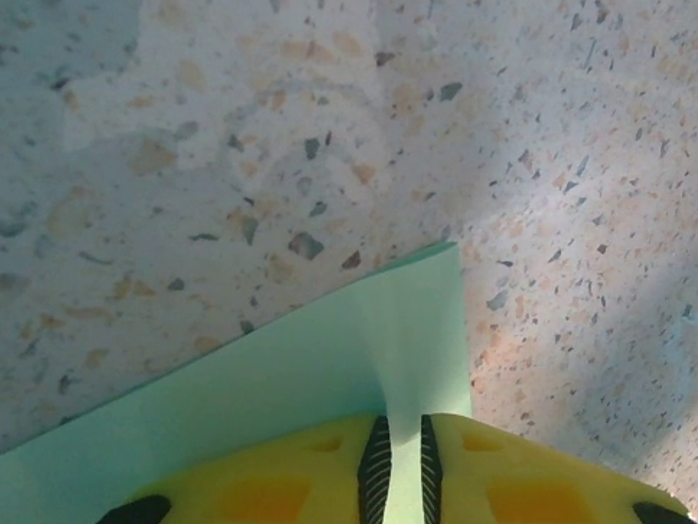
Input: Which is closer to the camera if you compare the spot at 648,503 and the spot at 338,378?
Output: the spot at 648,503
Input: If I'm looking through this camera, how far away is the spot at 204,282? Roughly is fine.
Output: 7 cm
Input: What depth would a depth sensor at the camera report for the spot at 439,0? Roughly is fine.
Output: 7 cm
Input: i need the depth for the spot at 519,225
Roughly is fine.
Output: 9 cm
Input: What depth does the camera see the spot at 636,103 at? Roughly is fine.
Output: 9 cm
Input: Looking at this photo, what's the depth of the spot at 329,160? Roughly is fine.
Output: 7 cm
